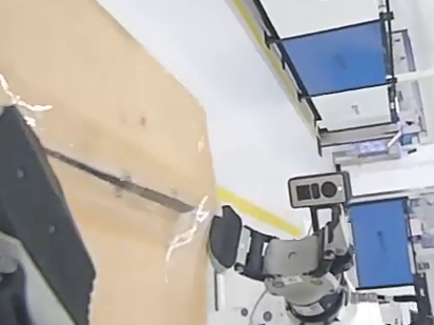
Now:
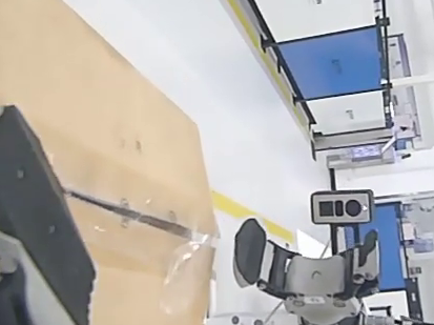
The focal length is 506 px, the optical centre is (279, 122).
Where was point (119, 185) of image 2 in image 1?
[122, 158]
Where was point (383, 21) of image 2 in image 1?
[386, 16]
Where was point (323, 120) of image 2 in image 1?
[328, 116]
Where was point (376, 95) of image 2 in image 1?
[381, 90]
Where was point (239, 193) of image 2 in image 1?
[244, 190]
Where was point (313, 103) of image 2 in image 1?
[318, 99]
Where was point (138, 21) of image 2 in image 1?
[142, 18]
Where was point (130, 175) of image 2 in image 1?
[139, 149]
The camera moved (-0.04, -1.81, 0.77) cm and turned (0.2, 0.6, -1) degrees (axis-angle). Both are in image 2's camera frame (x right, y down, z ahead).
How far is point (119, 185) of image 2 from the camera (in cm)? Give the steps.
Same point in image 1: (122, 158)
Lens distortion: small
Corrected for the turn = (122, 158) rotated by (-0.2, -0.6, 1) degrees = (116, 157)
Parallax in y = 157 - 185 = -28 px
Pixels from centre = 157 - 122 = 35 px
Depth = (focal length × move down - pixels from centre × move ahead) / parallax = (506 × (-1.81) - 35 × 0.77) / (-28) = (-915.86 - 26.95) / (-28) = -942.81 / (-28) = 33.7 cm
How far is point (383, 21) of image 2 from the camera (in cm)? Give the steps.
Same point in image 1: (386, 16)
Lens distortion: small
Corrected for the turn = (386, 16) rotated by (-0.2, -0.6, 1) degrees = (382, 20)
Parallax in x = 382 - 383 = -1 px, too small to triangulate
Depth ≈ 430.5 cm
